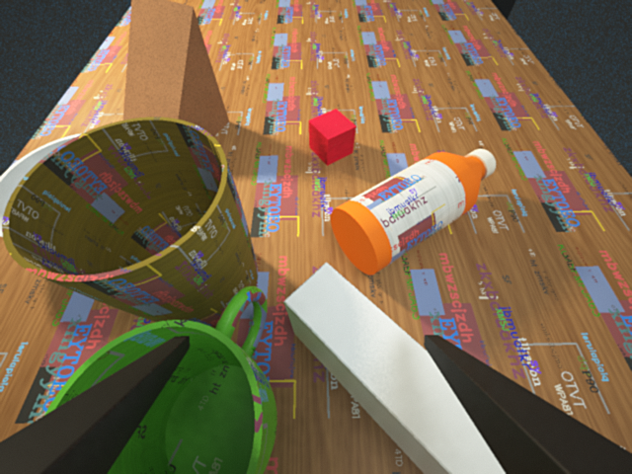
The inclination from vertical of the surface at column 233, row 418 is 90°.
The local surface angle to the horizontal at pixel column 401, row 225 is 38°.
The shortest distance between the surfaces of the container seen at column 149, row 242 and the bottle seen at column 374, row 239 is 2.9in.
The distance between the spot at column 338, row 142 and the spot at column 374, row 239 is 5.9in.
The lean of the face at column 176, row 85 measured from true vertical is 42°.
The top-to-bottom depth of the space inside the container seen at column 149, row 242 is 5.1in.
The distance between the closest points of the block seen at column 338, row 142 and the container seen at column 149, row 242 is 5.3in.
